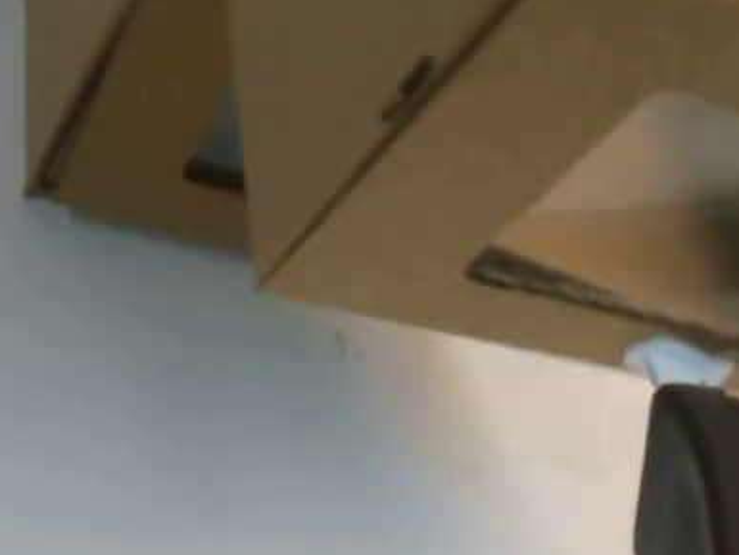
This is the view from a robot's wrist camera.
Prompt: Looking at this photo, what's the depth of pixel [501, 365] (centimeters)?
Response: Approx. 46.6 cm

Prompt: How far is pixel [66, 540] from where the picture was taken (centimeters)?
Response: Approx. 30.7 cm

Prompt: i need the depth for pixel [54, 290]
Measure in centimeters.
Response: Approx. 36.7 cm

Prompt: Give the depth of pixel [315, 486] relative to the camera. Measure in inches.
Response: Approx. 14.5 in

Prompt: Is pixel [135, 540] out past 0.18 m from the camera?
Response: Yes

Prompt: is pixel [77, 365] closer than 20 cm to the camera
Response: No

